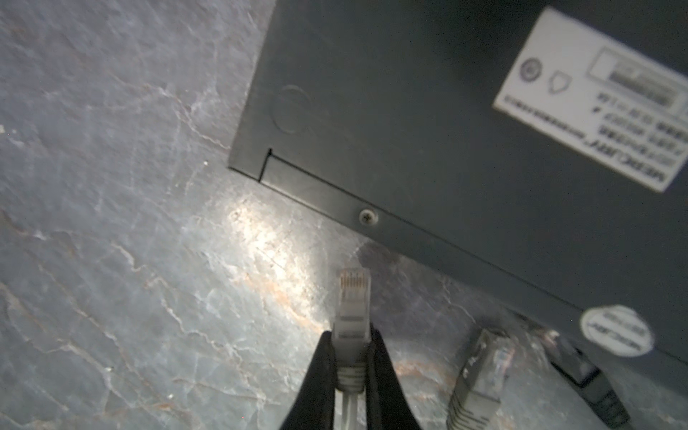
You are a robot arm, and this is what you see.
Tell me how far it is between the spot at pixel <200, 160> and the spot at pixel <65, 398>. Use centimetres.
Roughly 14.9 cm
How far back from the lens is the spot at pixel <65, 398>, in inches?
Roughly 5.1 in
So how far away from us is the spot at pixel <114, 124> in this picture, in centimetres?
Roughly 9.6 cm
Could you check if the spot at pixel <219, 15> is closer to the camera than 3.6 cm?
No
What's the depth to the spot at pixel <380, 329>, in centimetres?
Roughly 10.1 cm
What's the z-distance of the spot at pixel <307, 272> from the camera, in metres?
Roughly 0.100 m
